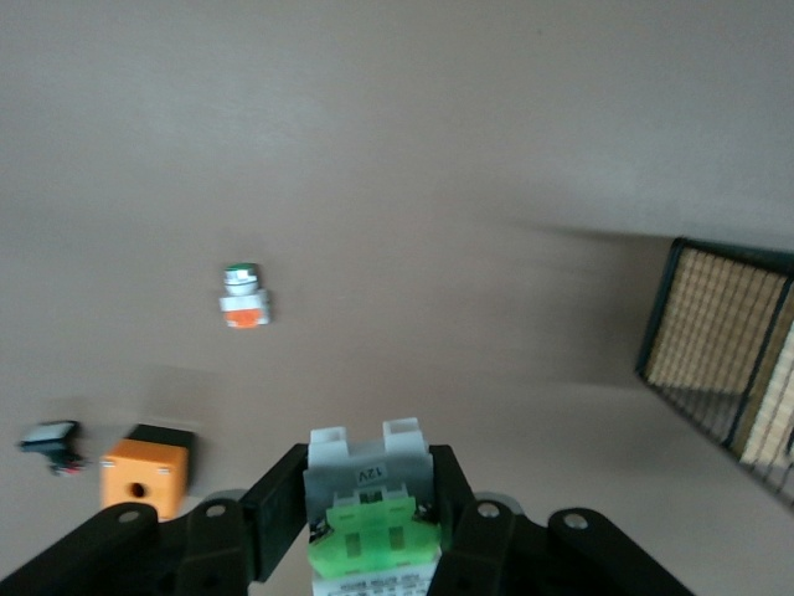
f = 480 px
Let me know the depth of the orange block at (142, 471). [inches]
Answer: Its depth is about 19.7 in.
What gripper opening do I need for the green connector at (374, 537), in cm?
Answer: I'd say 1.9 cm.
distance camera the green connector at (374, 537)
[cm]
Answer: 12.9 cm.
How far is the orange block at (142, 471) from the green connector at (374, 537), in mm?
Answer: ~469 mm
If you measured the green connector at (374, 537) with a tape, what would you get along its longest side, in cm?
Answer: 3.5 cm end to end.
